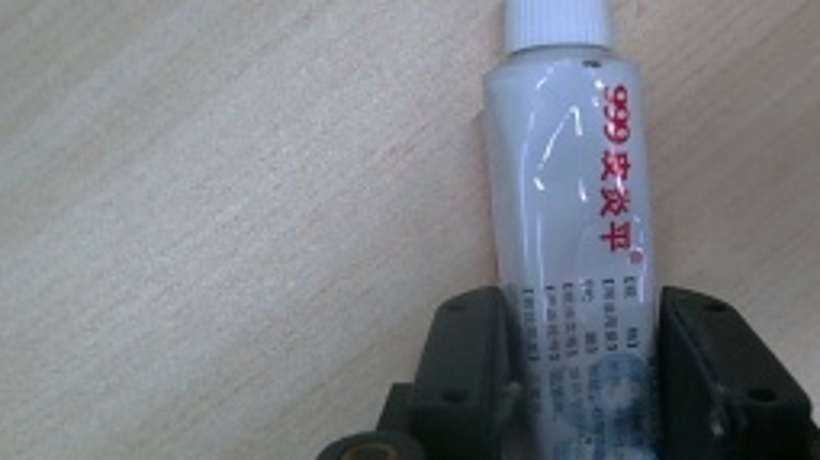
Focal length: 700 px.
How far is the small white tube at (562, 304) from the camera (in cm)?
8.9
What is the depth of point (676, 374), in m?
0.086
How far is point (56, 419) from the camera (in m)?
0.104
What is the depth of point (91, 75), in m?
0.101
